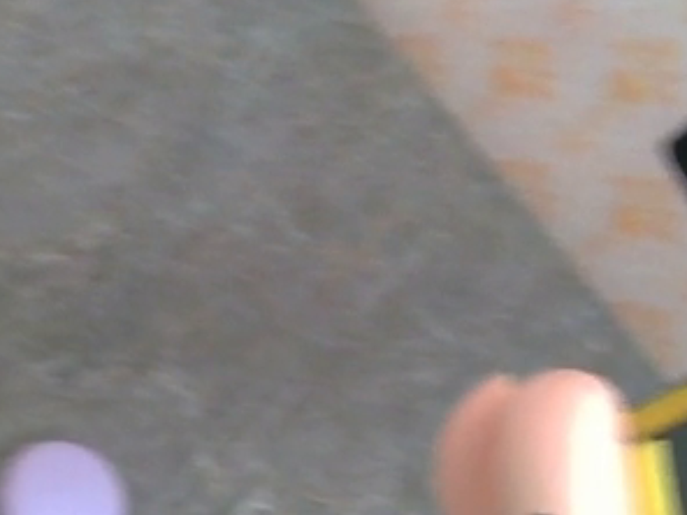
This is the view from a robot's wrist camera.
Operator: Give me the depth of the surface at 323,149.
Robot: About 23.3 inches.
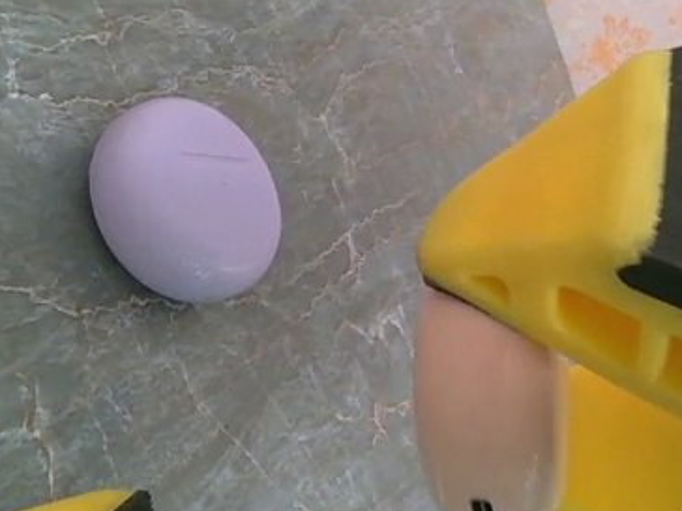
Operator: Give me the depth of the surface at 551,416.
Robot: About 3.8 inches.
